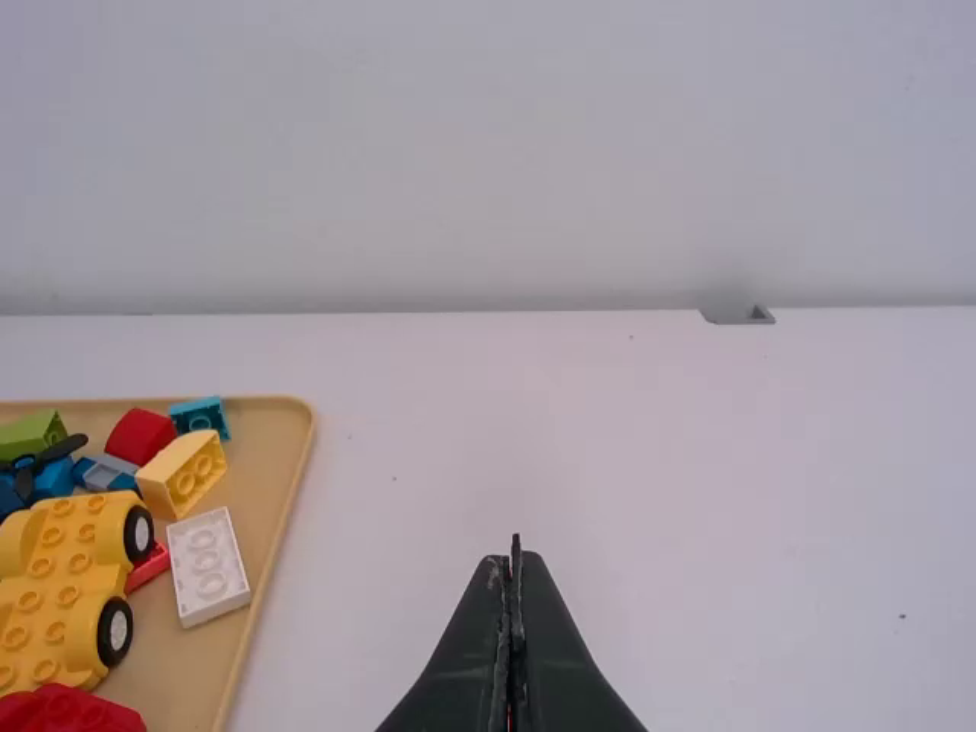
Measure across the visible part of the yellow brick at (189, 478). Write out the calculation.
Actual span ≈ 3.7 cm
Edges: (161, 450), (205, 494)
Apparent span = sqrt((205 - 161)^2 + (494 - 450)^2) = 62 px
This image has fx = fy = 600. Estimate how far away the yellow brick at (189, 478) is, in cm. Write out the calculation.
Distance from the camera = focal length * actual span / apparent span = 600 * 3.7 / 62 = 35.8 cm
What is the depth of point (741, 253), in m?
0.576
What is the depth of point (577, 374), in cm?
47.9
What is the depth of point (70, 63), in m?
0.460
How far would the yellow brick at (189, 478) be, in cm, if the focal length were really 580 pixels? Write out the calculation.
Distance from the camera = focal length * actual span / apparent span = 580 * 3.7 / 62 = 34.6 cm
